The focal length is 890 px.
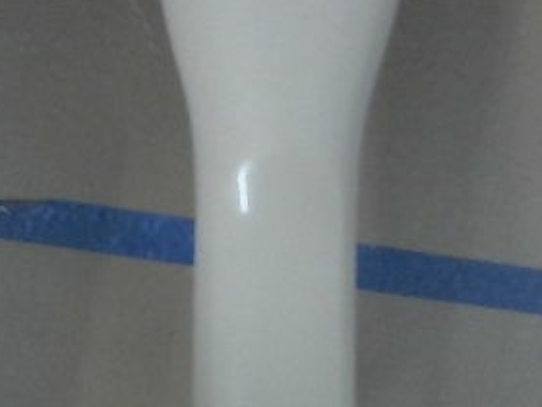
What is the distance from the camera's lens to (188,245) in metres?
0.184

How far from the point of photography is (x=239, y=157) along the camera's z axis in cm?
12.2

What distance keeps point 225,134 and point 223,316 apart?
25 mm

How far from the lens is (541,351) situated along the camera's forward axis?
196 millimetres

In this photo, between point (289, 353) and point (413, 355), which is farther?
point (413, 355)

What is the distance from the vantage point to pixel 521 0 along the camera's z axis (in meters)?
0.179

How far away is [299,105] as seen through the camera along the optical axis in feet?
0.397

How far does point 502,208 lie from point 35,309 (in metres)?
0.099

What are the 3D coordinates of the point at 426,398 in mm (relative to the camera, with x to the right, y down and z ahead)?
(34, 43, 196)

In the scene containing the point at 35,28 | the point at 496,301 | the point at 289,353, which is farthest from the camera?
the point at 496,301

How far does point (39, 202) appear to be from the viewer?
0.590 feet

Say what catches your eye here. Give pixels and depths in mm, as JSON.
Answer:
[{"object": "white handle", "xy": [283, 219], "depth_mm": 121}]

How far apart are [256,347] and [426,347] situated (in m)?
0.083

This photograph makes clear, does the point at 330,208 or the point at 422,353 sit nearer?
the point at 330,208

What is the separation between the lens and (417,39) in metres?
0.179

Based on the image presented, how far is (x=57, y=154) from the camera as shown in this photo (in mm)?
178

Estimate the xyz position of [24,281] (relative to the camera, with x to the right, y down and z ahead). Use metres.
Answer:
(-0.051, 0.016, 0.183)
